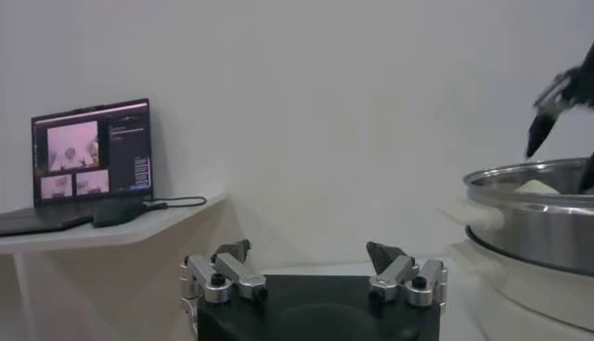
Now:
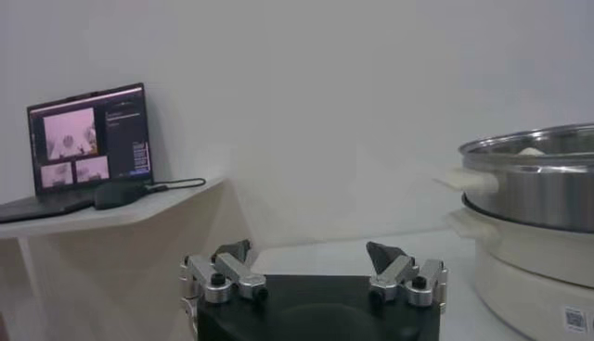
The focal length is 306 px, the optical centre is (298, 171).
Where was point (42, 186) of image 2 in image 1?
[41, 198]
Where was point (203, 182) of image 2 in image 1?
[204, 201]
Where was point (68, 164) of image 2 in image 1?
[68, 176]
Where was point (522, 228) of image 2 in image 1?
[527, 267]
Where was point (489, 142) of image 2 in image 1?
[494, 172]
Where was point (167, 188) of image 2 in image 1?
[167, 206]
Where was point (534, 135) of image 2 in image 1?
[538, 167]
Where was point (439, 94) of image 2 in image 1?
[442, 120]
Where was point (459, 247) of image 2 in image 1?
[461, 276]
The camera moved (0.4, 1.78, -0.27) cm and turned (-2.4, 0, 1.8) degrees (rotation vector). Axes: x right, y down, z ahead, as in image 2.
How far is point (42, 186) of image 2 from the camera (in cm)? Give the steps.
Same point in image 1: (41, 198)
Lens distortion: small
With the camera's turn undone = (41, 198) rotated by (2.4, 0, -1.8) degrees = (43, 193)
Disparity in y = 193 - 186 = 7 px, too small to triangulate
Depth by eye ≈ 82.8 cm
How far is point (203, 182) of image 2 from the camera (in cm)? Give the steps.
Same point in image 1: (204, 201)
Lens distortion: small
With the camera's turn undone = (204, 201) rotated by (2.4, 0, -1.8) degrees = (205, 191)
Disparity in y = 191 - 182 = 9 px, too small to triangulate
Depth by eye ≈ 62.5 cm
